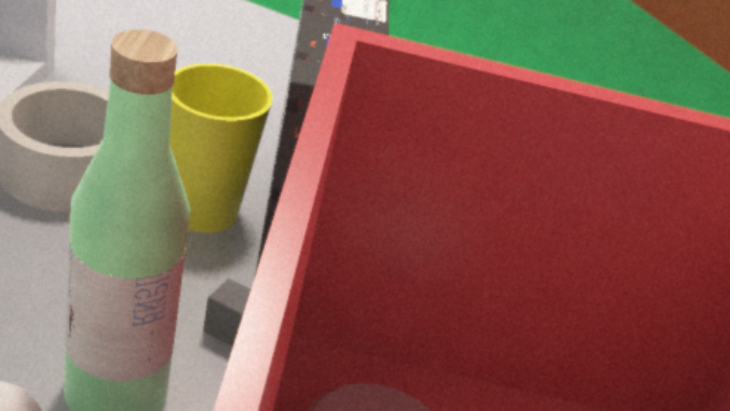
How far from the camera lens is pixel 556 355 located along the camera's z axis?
672mm

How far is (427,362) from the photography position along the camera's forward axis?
68.8cm

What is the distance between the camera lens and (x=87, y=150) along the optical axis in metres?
0.731

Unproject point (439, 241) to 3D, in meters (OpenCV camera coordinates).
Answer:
(0.044, 0.022, 0.632)

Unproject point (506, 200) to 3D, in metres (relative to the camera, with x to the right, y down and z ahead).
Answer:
(0.081, -0.003, 0.610)

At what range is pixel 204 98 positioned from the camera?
2.487 feet

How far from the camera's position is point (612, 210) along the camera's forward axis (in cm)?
60.6

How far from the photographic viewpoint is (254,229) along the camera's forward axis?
2.546ft

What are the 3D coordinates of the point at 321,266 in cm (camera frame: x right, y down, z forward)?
(-2.7, 3.8, 65.3)

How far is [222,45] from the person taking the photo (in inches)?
38.82

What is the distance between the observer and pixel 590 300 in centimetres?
64.4

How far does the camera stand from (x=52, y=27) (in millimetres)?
864
